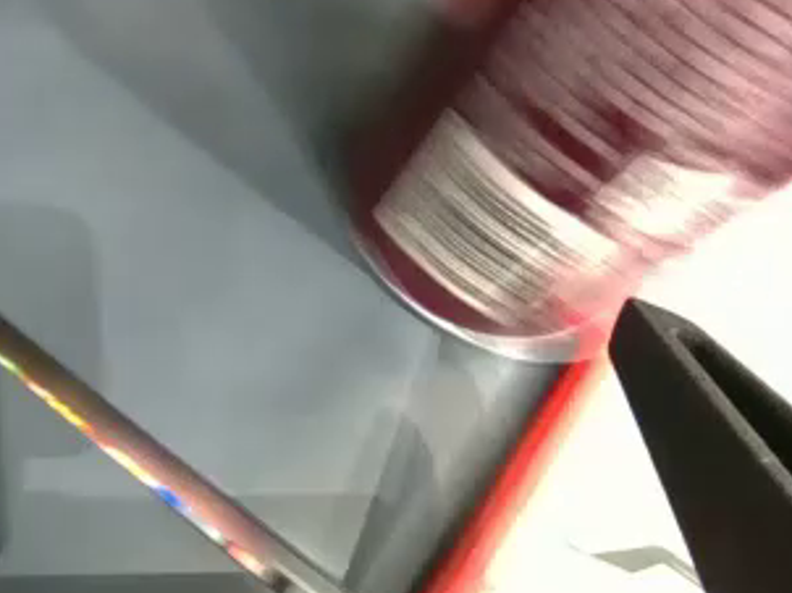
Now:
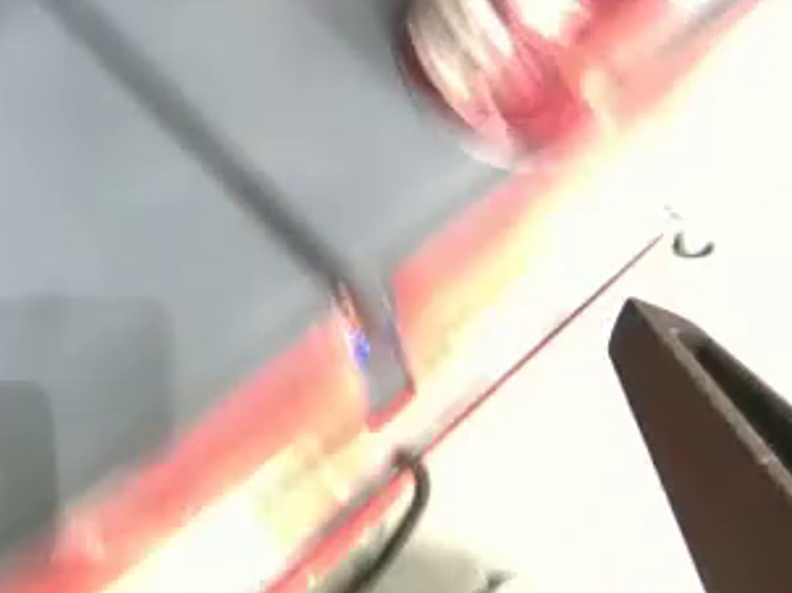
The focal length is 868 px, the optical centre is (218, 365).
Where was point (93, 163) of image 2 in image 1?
out of view
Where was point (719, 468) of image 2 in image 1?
on the gripper
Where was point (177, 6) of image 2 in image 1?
out of view
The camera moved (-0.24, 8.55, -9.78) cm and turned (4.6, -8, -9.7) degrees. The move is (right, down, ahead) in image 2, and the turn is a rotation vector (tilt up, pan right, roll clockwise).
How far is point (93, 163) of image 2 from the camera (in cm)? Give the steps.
In image 1: out of view, so can't triangulate
Estimated depth: about 25.1 cm
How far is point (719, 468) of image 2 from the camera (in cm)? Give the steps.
In image 1: it moves with the camera, so can't triangulate
Estimated depth: about 10.0 cm
